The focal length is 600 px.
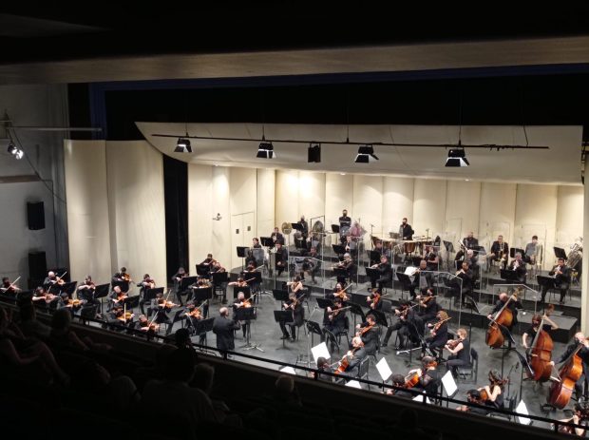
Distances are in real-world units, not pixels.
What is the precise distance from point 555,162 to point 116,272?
430 inches

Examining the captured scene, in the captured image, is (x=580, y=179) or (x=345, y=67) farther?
(x=580, y=179)

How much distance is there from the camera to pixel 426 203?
59.0ft

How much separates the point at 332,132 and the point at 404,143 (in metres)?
1.49

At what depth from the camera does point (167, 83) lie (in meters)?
13.8

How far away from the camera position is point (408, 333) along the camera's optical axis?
11.4 metres

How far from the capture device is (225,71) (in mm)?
6203

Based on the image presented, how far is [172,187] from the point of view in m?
16.5

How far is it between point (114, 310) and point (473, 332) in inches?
294

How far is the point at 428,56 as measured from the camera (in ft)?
15.7

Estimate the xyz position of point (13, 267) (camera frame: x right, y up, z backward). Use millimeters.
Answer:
(-7294, -1234, -15719)

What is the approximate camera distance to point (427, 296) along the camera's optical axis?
39.9 ft

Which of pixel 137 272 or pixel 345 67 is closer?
pixel 345 67

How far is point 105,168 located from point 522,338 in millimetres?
10712

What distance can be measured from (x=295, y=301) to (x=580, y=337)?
204 inches

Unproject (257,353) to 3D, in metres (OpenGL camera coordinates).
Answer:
(-0.71, -2.58, -11.73)

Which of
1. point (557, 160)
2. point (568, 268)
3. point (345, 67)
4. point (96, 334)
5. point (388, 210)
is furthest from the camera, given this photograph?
point (388, 210)

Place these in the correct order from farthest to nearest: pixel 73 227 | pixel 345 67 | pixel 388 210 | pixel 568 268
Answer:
pixel 388 210, pixel 73 227, pixel 568 268, pixel 345 67

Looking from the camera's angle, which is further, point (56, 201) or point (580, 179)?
point (56, 201)

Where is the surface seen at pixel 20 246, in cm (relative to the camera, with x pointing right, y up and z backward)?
(-718, -70, -1585)

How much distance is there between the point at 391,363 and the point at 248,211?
358 inches

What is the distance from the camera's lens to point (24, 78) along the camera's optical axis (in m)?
7.79

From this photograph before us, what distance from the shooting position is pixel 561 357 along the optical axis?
394 inches
